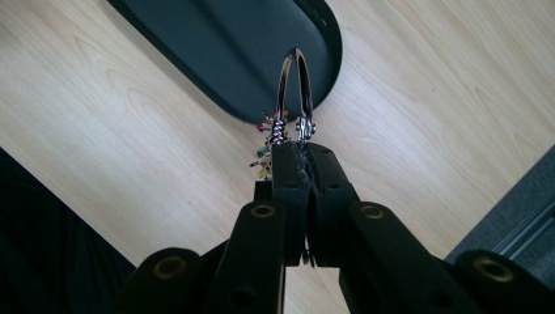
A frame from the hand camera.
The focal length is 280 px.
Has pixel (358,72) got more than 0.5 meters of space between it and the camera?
no

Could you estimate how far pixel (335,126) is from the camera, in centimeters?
32.7 centimeters

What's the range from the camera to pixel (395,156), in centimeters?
33.4 centimeters

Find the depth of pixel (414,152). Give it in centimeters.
33.6 centimeters

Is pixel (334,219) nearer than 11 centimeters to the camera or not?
yes

